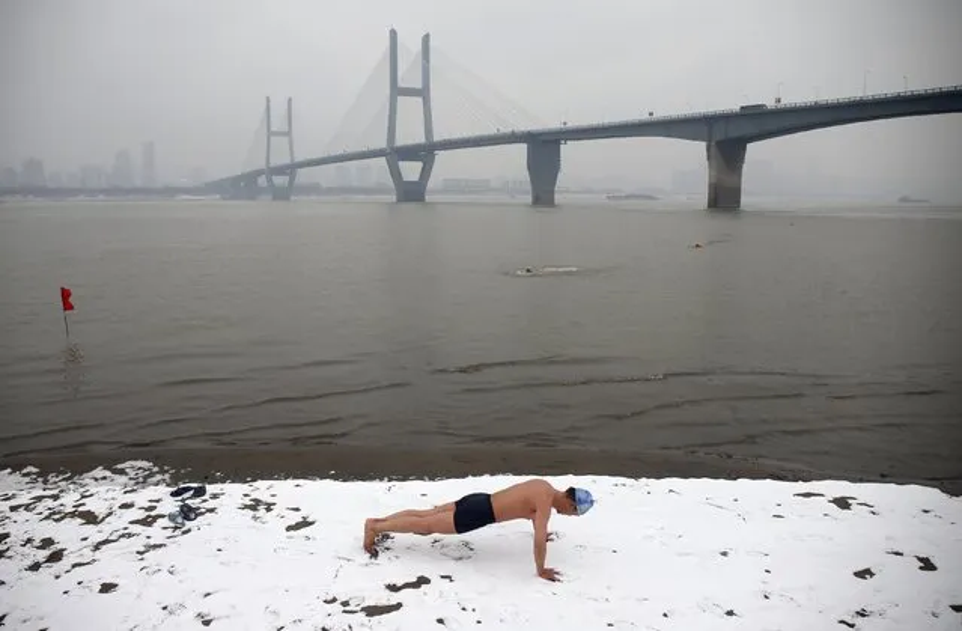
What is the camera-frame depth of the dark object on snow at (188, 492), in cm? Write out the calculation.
Edge pixels: (170, 493), (207, 491)
Real span across the view: about 30.1 cm
Span in pixels = sqrt((207 - 170)^2 + (493 - 491)^2) = 37 px
Focal length: about 680 px
Distance from the camera = focal length * real span / span in pixels = 680 * 30.1 / 37 = 553.2 cm
